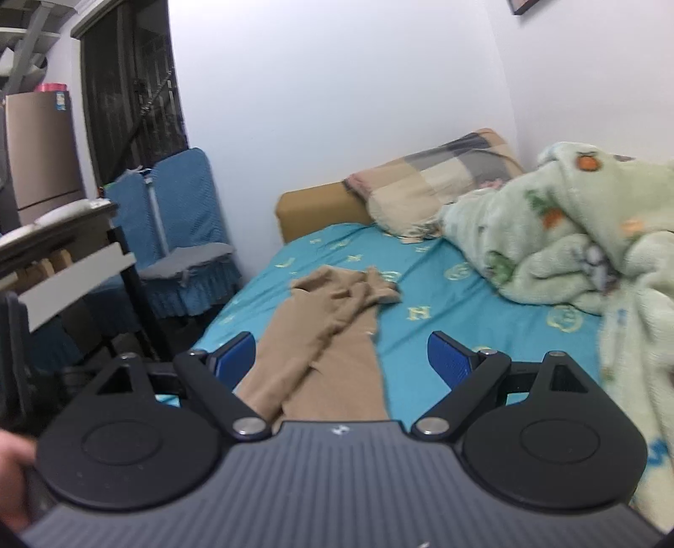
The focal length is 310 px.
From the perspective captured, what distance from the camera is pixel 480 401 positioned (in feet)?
0.216

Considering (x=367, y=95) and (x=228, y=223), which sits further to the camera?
(x=228, y=223)

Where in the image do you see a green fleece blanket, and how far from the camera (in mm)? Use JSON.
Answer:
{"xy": [569, 240], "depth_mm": 429}

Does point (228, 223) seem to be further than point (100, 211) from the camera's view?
Yes

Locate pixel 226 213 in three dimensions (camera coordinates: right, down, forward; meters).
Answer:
(-0.591, -0.246, 1.502)

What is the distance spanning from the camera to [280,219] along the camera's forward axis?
1.322m

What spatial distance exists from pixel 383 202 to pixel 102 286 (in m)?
1.423

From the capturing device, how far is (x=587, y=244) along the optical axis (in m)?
0.396

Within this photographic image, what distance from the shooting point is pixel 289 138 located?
1.333 meters

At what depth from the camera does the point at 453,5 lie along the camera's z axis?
3.328ft

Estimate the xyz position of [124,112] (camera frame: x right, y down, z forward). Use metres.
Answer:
(-1.366, -0.937, 1.441)

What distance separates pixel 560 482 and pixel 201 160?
5.370 feet

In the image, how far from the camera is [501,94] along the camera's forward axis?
1.142 m

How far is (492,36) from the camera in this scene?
1041mm

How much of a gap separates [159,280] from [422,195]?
1.073 m

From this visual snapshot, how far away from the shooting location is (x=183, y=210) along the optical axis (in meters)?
1.445

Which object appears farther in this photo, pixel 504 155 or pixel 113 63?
pixel 113 63

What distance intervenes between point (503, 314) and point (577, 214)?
22.4cm

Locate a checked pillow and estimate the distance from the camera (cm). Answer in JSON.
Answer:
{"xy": [438, 177], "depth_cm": 107.1}
